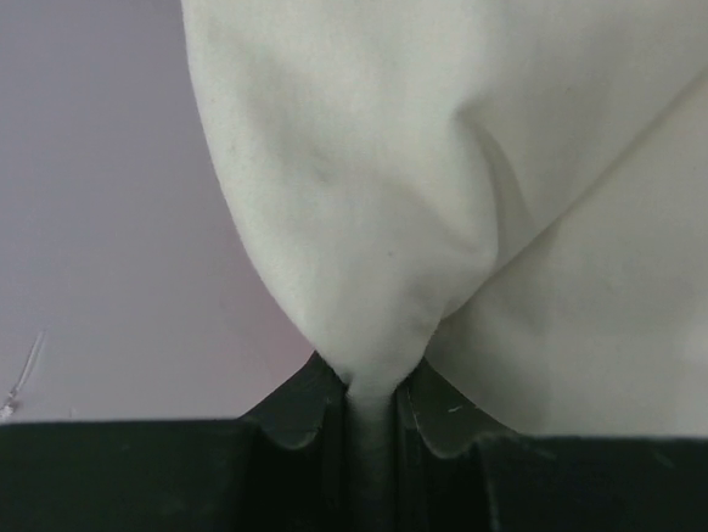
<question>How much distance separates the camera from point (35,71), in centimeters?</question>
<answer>18.3 cm</answer>
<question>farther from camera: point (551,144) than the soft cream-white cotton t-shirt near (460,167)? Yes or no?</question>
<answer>yes</answer>
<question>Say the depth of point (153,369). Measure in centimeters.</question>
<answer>22.5 cm</answer>
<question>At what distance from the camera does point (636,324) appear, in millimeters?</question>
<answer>163 mm</answer>
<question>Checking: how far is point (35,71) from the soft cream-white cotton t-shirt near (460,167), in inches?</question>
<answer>6.5 in</answer>
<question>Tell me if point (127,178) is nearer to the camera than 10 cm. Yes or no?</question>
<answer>no</answer>
